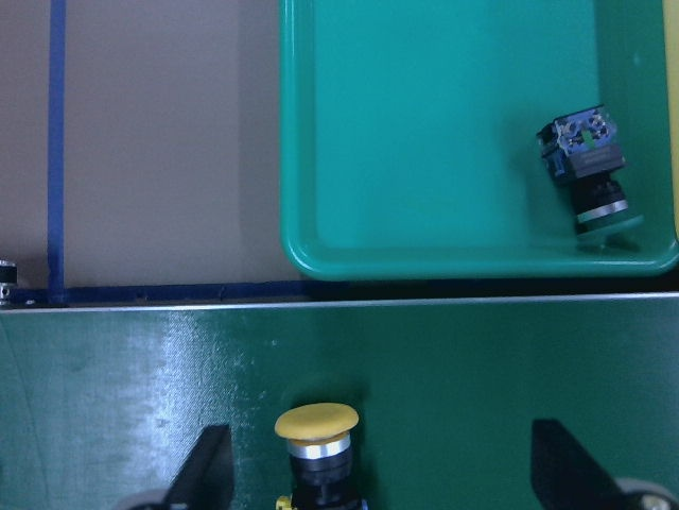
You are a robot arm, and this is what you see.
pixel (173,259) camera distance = 12.4 inches
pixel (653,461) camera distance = 9.8 inches
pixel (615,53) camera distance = 12.9 inches
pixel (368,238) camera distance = 12.5 inches
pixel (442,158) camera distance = 12.6 inches
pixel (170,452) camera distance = 9.5 inches
